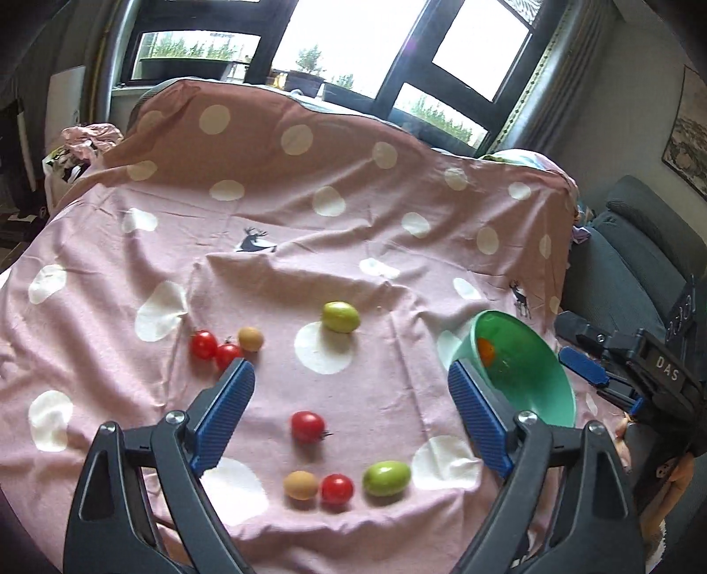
Query: Does the spot at pixel 395,492 fall at a range of less than 27cm from the camera? Write 1 for yes and 0 for no.
Result: 1
Query: What's the distance to the spot at pixel 278,222 from the camera position?
Result: Estimated at 43.1cm.
Query: From the camera's point of view, which is nearer: the spot at pixel 417,486 or the spot at pixel 325,307?
Result: Going with the spot at pixel 417,486.
Query: What is the distance between the spot at pixel 417,486 and the spot at pixel 131,329, measured point to point?
Result: My estimate is 31.4cm.
Query: Estimate the distance from the camera to the spot at pixel 226,498.
Result: Approximately 14.3cm.
Query: the spot at pixel 400,131 or the spot at pixel 131,329 nearer to camera
Result: It's the spot at pixel 131,329.
Query: Please determine how far apart the spot at pixel 400,131 and the spot at pixel 278,222 are.
Result: Straight line: 39.2cm.
